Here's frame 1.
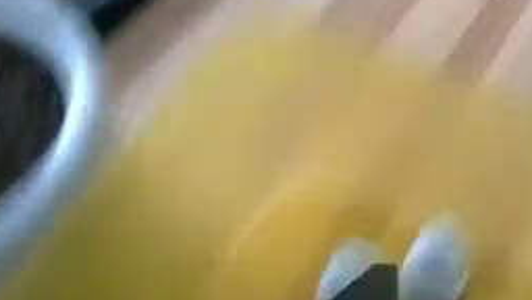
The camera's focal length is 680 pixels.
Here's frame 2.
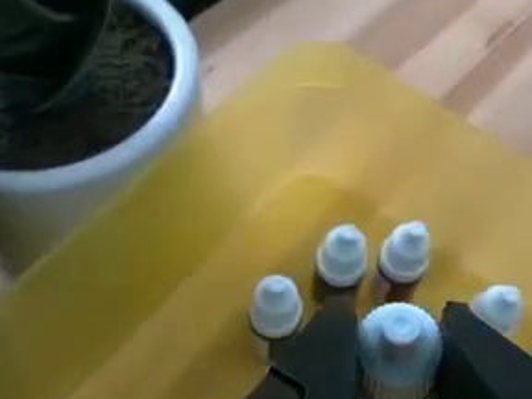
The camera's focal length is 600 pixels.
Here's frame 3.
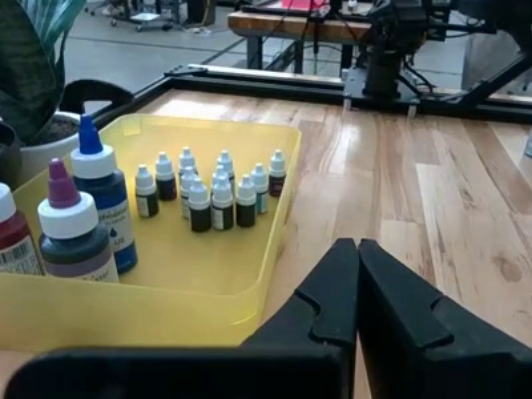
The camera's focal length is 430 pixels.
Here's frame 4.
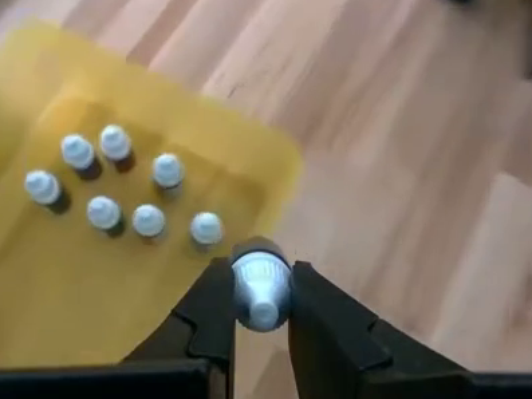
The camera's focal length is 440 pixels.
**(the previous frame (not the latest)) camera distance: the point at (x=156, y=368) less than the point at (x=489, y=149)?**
Yes.

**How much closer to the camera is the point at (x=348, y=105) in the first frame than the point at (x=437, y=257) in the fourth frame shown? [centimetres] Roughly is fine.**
5 cm.

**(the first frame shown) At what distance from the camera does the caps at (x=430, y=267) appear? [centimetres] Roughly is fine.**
17 cm.

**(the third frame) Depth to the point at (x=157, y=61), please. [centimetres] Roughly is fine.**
332 cm.

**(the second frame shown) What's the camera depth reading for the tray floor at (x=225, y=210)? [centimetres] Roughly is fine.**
25 cm.

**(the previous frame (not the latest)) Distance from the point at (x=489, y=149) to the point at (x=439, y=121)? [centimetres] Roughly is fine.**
12 cm.

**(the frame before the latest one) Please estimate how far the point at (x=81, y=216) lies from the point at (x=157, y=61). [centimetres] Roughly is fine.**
333 cm.

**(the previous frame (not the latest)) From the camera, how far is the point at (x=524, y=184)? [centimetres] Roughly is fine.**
48 cm.

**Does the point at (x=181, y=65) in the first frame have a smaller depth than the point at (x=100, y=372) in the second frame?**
No.

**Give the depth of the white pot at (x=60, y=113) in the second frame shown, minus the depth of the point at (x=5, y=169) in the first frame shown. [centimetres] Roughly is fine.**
3 cm.

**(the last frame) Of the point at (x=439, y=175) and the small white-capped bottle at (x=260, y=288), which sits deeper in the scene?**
The point at (x=439, y=175).

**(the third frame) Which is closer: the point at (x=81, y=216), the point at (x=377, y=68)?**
The point at (x=81, y=216).

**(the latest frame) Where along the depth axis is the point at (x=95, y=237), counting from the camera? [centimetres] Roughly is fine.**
28 cm.

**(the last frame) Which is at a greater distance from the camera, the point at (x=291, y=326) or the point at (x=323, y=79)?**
The point at (x=323, y=79).

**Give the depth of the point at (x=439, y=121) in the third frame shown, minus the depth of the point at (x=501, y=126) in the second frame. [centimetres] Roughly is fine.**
37 cm.

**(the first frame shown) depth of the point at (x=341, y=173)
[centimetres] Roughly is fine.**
24 cm.

